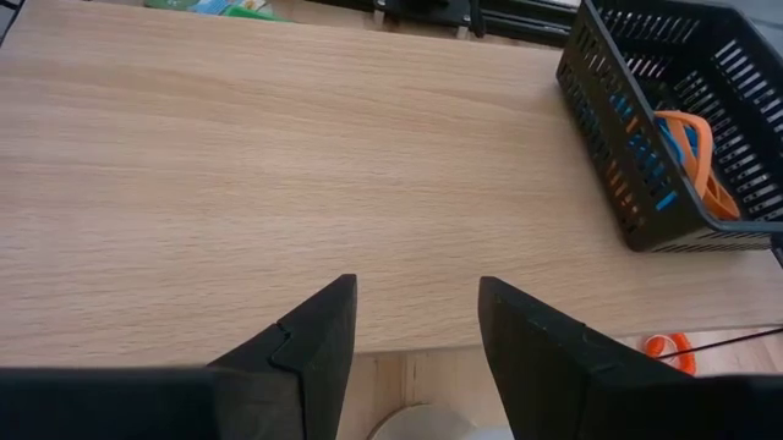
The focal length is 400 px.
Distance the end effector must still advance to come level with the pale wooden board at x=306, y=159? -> Looks like 9.8 cm.
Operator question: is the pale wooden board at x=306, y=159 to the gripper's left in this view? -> Yes.
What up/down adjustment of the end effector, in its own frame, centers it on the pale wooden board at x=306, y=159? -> Approximately 1.6 cm up.
